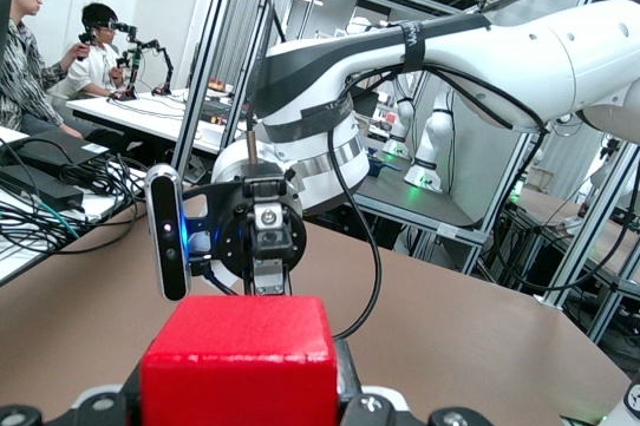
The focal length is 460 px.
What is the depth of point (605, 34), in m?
0.425
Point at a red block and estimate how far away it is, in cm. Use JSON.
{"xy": [239, 371], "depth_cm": 11.4}
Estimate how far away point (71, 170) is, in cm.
103.9
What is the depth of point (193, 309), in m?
0.145
